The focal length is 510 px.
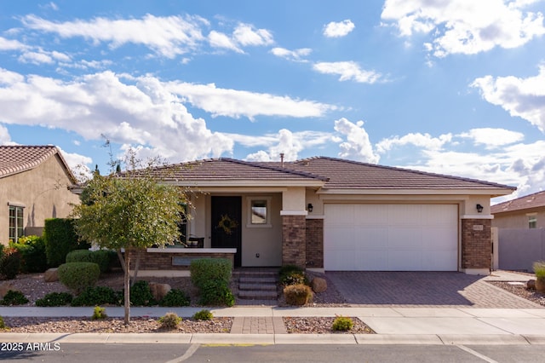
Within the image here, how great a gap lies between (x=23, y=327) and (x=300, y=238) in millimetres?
7534

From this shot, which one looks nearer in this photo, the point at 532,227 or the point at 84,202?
the point at 84,202

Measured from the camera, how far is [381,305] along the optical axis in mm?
12398

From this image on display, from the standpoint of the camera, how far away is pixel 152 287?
1245 centimetres

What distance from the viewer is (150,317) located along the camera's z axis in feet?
35.3

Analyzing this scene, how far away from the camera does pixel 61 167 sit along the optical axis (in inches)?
960

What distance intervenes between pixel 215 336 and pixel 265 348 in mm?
1078

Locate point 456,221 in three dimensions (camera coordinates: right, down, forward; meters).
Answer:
(6.16, 1.33, 17.22)

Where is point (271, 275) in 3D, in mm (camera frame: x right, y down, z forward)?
(-37, 2702, 14727)

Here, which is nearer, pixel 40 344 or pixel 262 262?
pixel 40 344

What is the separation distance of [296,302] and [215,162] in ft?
20.4

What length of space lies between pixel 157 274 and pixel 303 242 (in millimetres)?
4200

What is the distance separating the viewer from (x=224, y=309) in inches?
464

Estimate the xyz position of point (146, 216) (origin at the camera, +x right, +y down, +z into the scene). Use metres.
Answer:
(-2.42, 0.68, 9.83)

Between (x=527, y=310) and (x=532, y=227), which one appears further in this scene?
(x=532, y=227)

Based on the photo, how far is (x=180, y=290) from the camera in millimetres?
12961

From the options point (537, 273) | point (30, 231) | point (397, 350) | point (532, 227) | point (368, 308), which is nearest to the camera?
point (397, 350)

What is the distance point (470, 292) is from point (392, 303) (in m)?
2.87

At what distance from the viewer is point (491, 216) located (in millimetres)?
16906

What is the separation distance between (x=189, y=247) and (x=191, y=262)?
1.49m

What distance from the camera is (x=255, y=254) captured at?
1683 centimetres

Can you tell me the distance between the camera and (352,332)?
9633mm

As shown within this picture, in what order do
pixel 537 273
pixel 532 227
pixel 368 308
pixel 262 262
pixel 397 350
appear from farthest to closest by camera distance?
pixel 532 227, pixel 262 262, pixel 537 273, pixel 368 308, pixel 397 350
